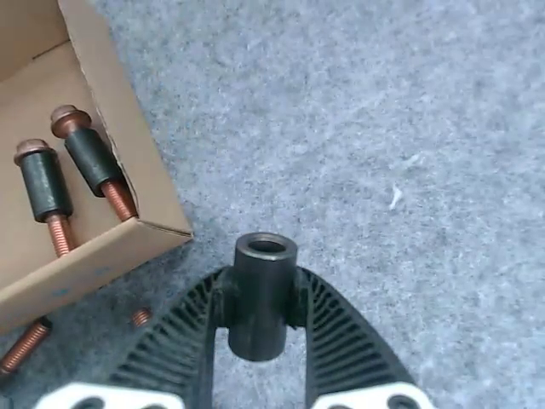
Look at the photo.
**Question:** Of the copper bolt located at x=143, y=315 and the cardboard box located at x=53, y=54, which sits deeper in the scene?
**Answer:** The cardboard box

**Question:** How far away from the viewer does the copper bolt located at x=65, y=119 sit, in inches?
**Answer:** 8.0 in

